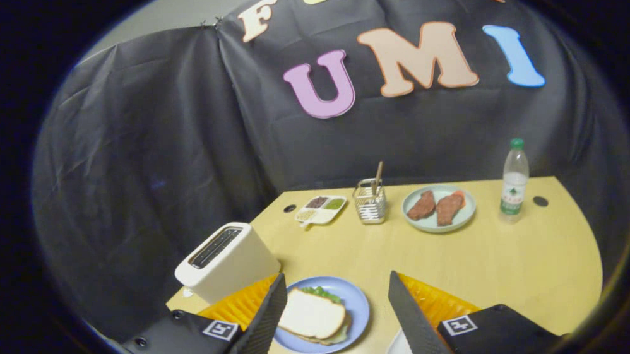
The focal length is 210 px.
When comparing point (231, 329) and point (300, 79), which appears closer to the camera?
point (231, 329)

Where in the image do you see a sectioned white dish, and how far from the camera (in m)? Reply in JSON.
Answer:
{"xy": [321, 209], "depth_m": 0.708}

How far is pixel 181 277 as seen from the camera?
1.005ft

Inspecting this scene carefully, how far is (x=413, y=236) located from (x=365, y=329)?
0.283m

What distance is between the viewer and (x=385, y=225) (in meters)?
0.528

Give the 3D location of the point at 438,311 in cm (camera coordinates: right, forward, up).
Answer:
(6.1, 7.0, -7.8)

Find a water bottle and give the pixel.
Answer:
[514,182]

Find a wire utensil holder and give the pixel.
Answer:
(370,201)

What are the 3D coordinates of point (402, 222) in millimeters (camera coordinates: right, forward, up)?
(238, 516, -140)

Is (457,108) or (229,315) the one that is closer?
(229,315)

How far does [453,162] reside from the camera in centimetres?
62.3

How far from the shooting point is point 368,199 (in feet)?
1.761

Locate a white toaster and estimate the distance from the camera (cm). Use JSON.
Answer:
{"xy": [228, 261], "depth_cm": 36.2}

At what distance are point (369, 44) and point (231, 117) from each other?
2.457 feet

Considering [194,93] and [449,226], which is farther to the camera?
[194,93]

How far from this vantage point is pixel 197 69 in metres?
0.796

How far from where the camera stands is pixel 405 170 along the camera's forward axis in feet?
2.463

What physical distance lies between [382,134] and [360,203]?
13.45 inches

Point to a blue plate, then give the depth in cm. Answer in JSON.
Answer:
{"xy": [358, 306], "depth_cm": 29.6}

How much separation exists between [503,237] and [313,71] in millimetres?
882

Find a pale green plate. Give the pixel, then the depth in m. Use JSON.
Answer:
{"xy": [435, 227], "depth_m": 0.411}

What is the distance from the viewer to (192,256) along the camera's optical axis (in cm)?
37.1

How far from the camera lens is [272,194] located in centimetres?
113.4
